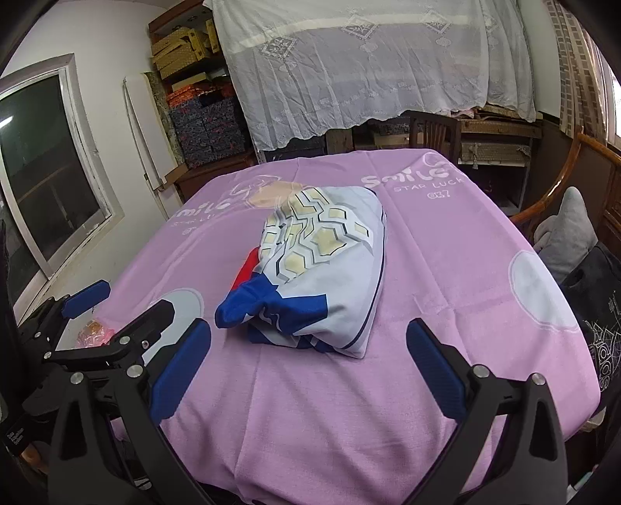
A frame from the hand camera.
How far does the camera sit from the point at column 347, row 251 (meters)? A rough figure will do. About 0.25 m
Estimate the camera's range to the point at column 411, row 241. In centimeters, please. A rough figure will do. About 38 cm
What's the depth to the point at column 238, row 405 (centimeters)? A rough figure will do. About 22 cm
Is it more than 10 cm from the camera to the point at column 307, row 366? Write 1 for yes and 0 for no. 1
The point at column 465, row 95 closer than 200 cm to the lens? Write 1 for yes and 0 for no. 1
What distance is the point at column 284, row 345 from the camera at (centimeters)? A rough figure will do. About 26 cm
